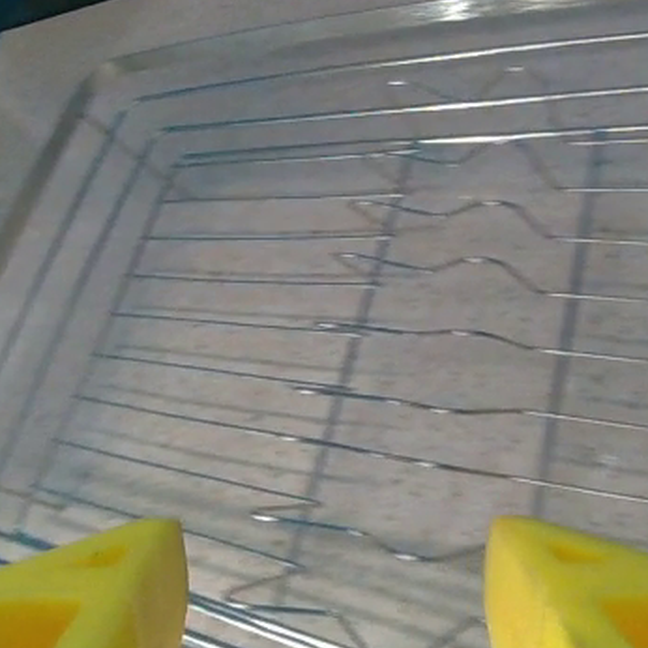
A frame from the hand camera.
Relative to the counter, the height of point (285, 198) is 0.0 in.
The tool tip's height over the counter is 10.1 in.
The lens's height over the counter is 13.6 in.
